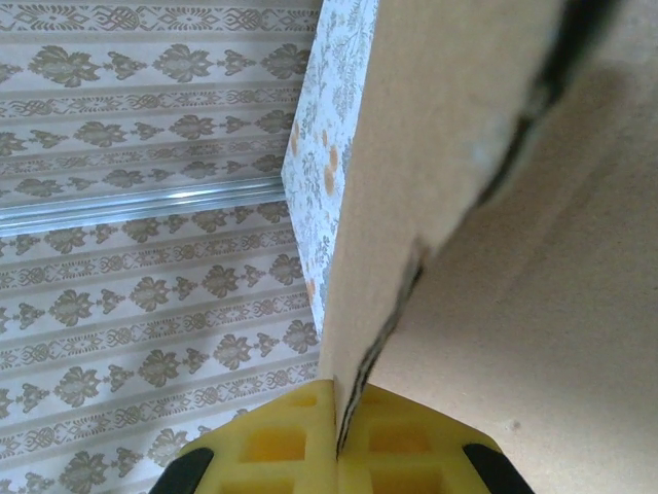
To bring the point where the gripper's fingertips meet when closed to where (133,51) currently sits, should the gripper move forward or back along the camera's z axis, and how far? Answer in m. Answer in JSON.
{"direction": "forward", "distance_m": 0.380}

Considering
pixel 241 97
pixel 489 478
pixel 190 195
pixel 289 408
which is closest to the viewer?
pixel 489 478

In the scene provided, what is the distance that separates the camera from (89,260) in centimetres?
76.5

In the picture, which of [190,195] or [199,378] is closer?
[199,378]

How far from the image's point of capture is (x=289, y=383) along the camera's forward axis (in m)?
0.782

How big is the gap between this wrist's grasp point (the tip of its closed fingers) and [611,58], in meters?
0.115

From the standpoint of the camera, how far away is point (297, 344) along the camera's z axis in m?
0.807

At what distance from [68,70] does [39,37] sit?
5.1cm

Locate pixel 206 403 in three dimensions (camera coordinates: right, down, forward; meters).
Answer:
(-0.233, 0.291, 0.739)

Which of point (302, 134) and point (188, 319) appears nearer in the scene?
point (302, 134)

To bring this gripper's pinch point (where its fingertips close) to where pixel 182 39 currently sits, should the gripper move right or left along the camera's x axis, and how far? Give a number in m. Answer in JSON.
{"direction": "left", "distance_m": 0.179}

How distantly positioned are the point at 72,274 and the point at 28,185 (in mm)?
174

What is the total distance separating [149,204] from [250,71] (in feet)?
1.281

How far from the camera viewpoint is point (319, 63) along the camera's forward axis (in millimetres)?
489

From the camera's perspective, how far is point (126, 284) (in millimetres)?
768

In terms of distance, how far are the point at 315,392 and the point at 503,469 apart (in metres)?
0.038

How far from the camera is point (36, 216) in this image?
0.744 meters

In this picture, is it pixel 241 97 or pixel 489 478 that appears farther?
pixel 241 97

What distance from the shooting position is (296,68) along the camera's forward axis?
56.4 cm

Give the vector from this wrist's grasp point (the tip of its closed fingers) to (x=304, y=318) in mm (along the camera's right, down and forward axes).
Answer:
(-57, 112, 733)

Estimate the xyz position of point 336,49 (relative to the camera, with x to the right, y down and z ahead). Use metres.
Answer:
(0.005, -0.212, 0.431)

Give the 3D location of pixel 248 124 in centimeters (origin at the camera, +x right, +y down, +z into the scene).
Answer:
(-13.9, -20.3, 66.6)

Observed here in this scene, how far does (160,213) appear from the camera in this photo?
81.8cm

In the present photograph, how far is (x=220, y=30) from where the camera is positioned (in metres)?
0.473

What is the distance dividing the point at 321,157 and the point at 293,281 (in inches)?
14.34

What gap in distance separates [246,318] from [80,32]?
537mm

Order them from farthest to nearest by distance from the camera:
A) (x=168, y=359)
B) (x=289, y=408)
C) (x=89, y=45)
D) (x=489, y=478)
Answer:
(x=168, y=359), (x=89, y=45), (x=289, y=408), (x=489, y=478)
